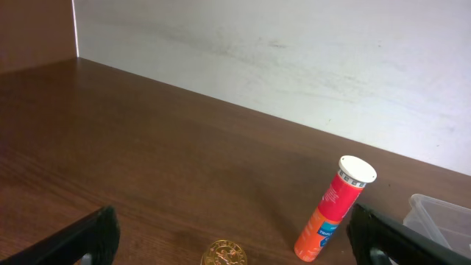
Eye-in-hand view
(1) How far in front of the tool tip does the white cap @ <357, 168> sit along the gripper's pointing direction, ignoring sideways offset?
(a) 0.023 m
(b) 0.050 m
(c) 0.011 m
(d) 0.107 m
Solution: (d) 0.107 m
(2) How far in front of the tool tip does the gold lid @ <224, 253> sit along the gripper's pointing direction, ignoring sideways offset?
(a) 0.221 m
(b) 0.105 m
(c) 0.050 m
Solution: (b) 0.105 m
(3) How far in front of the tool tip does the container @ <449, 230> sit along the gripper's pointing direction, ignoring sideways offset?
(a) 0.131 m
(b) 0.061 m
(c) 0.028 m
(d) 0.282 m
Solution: (a) 0.131 m
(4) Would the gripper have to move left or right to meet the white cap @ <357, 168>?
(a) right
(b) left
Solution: (a) right
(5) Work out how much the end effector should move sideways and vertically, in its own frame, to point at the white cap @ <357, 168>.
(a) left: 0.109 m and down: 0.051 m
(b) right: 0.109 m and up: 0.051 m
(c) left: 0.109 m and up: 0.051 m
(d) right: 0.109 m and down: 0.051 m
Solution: (d) right: 0.109 m and down: 0.051 m
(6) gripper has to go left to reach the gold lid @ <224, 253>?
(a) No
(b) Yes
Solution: (b) Yes
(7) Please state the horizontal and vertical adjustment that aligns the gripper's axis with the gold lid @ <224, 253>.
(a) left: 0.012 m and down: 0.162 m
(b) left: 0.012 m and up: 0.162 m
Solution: (a) left: 0.012 m and down: 0.162 m
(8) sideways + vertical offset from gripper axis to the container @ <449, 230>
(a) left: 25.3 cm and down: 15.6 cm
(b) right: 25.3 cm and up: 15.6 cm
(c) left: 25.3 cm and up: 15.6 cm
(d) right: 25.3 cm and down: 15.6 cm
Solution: (d) right: 25.3 cm and down: 15.6 cm
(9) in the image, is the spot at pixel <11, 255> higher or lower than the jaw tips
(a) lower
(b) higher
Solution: (a) lower
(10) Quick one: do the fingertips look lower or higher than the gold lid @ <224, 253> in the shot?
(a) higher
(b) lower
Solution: (a) higher
